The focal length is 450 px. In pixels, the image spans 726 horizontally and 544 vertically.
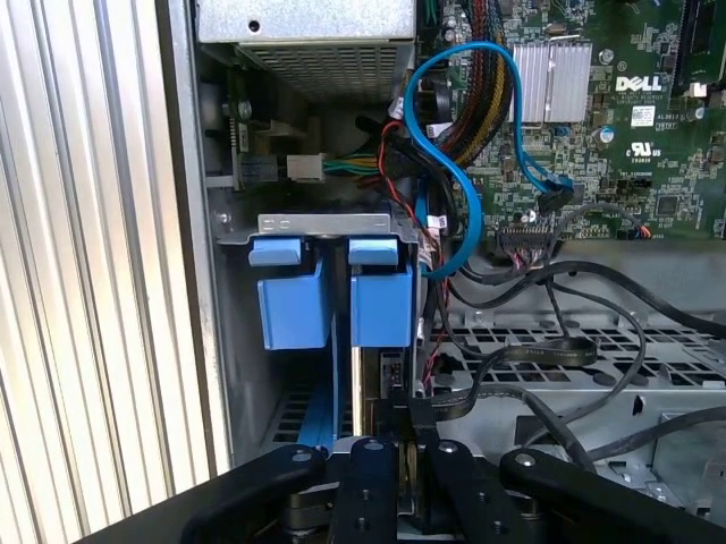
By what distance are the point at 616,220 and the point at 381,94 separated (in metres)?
0.168

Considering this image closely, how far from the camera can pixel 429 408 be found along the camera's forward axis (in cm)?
14.9

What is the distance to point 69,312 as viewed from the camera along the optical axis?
334 millimetres

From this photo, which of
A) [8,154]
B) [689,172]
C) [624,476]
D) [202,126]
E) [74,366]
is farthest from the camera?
[74,366]

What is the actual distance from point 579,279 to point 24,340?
1.353 ft

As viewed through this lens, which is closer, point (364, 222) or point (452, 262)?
point (364, 222)

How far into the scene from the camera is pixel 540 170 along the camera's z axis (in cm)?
27.2

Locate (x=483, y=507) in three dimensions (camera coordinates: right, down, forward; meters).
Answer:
(0.022, 0.042, 0.081)

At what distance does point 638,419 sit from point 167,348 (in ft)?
1.019

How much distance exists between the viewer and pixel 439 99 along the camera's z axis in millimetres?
237

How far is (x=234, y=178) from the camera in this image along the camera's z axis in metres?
0.157

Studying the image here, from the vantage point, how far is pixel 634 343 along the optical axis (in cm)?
27.0

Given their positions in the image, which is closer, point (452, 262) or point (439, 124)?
point (452, 262)

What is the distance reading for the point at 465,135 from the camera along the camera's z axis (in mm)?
216

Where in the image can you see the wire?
(454,397)

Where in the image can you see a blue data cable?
(466, 186)

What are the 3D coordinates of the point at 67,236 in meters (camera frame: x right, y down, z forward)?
(-0.213, -0.030, 0.318)

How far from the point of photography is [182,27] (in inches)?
4.90

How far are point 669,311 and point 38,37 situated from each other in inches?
17.24
